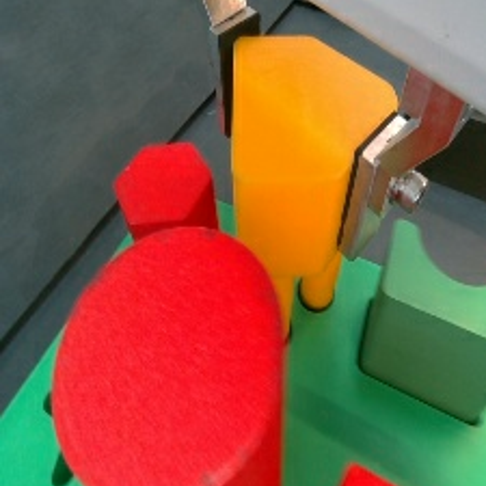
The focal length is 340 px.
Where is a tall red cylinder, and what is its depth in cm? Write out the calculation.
Location: (167, 394)
Endpoints: (55, 371), (281, 371)
Apparent size = 281 − 55 = 226 px
True size ≈ 4.6 cm
Distance from the camera = focal length × true size ÷ apparent size = 340 × 4.6 ÷ 226 = 6.9 cm
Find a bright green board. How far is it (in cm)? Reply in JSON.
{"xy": [338, 415], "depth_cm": 16.4}
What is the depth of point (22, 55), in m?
0.266
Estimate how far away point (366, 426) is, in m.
0.161
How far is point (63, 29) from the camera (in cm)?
28.9
